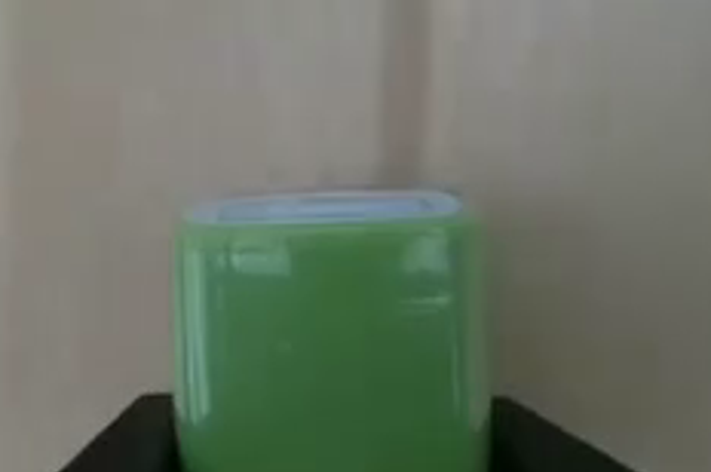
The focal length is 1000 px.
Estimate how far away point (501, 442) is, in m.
0.093
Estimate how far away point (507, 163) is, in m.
0.110
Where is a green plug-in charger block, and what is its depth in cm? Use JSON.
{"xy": [332, 399], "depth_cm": 8.4}
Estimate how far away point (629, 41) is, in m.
0.105
